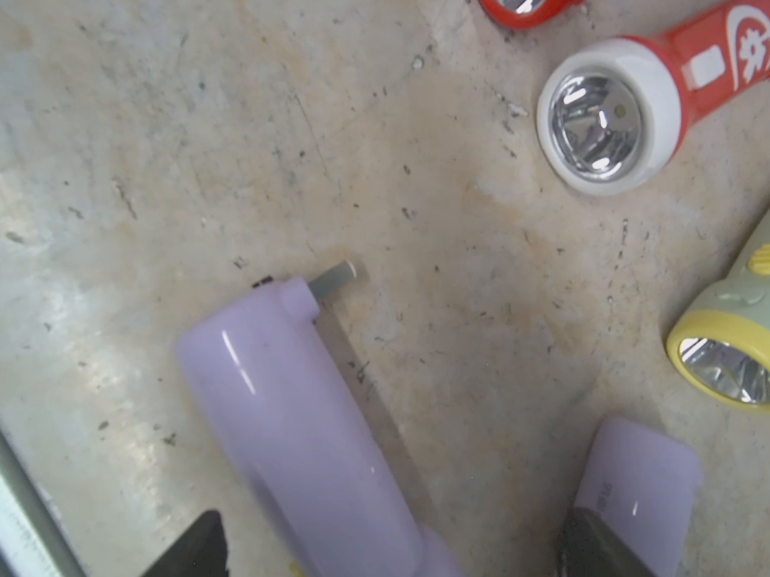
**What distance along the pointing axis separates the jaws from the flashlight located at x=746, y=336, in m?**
0.072 meters

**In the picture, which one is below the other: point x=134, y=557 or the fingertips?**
Point x=134, y=557

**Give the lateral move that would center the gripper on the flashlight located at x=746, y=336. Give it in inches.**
Right: 5.0 inches

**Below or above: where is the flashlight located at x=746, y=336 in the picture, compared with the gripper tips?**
Above

